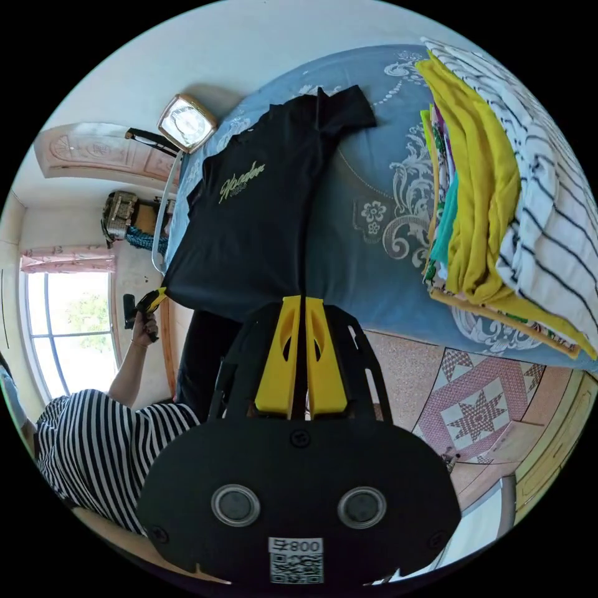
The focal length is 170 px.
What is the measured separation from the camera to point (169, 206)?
1.86 meters

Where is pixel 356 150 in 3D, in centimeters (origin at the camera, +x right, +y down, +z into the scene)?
(11.1, -31.0, 26.3)

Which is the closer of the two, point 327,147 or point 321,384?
point 321,384

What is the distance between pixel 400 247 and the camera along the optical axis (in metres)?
0.23

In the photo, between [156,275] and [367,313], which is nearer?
[367,313]

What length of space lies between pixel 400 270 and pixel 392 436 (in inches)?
9.73

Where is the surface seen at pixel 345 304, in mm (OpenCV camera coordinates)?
(74, 2, 294)

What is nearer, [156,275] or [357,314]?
[357,314]

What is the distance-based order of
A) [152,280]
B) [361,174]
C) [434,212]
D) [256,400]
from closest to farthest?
[256,400]
[434,212]
[361,174]
[152,280]

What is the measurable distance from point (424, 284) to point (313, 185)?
0.920ft

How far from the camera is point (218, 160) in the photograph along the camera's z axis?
55.9 centimetres

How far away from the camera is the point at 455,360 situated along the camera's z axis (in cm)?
59.7

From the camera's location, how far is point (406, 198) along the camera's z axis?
223 mm

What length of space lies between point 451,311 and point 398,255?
114 millimetres

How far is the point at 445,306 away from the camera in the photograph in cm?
19.9

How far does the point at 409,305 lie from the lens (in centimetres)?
23.3

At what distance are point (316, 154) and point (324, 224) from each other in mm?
180

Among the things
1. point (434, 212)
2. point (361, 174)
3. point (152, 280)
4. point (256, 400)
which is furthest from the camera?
point (152, 280)

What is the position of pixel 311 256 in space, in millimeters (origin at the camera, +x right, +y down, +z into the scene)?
(18, -91, 327)

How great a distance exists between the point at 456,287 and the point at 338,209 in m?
0.25

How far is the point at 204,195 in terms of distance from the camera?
0.58 m

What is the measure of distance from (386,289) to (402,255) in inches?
2.35

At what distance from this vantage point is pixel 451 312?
0.637ft
